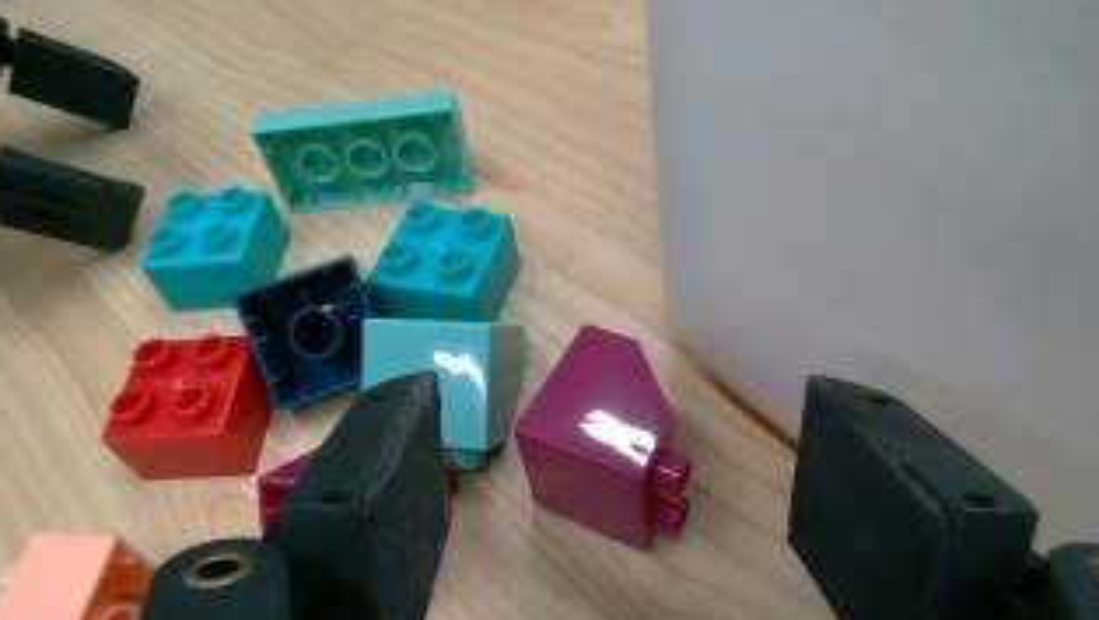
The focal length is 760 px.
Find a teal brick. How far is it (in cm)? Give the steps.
Position in the image: (211, 246)
Edges: (210, 195), (220, 307)
Size in pixels = √((220 − 210)² + (307 − 195)²) = 112 px
Physical size ≈ 3.5 cm
Distance = focal length × physical size ÷ size in pixels = 760 × 3.5 ÷ 112 = 23.8 cm
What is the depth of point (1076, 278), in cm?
8.9
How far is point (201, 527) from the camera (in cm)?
18.7
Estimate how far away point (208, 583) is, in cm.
6.6
